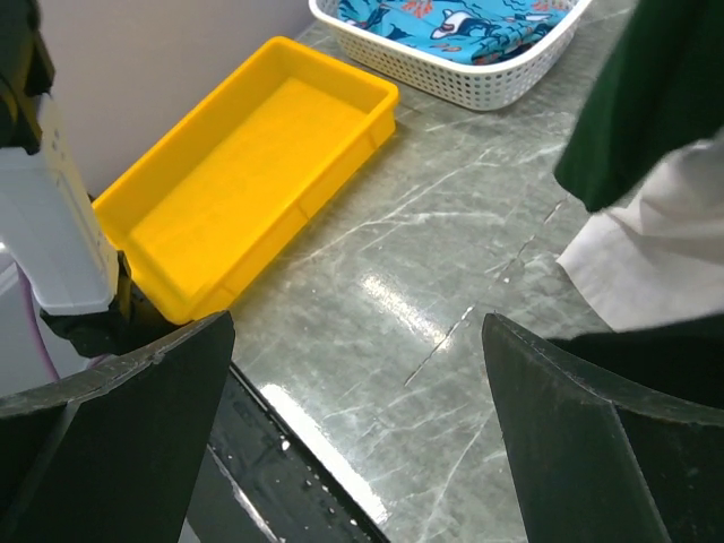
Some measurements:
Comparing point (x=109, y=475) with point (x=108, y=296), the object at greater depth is point (x=108, y=296).
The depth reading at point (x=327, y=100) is 637 mm.
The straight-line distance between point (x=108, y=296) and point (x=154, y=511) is 342 mm.
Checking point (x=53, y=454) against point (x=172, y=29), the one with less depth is point (x=53, y=454).
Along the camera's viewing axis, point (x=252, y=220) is 573 mm out.
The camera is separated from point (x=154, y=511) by 98 mm.
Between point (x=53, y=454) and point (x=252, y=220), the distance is 524 mm.
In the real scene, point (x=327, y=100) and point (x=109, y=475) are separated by 623 mm, point to point.
